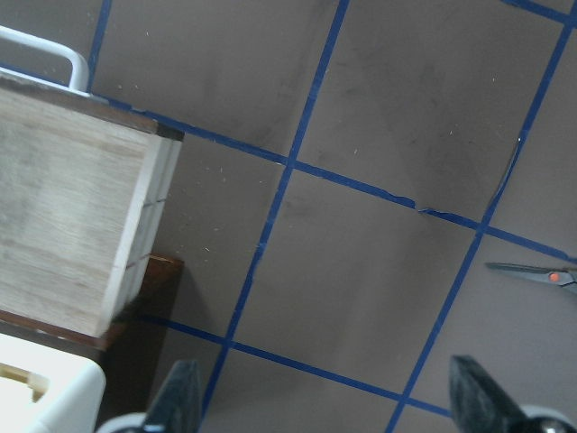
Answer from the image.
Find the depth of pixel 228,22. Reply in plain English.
Depth: 17.8 inches.

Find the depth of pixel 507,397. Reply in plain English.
Depth: 4.6 inches.

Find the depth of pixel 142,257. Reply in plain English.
Depth: 14.4 inches.

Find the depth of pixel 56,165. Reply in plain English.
Depth: 14.4 inches.

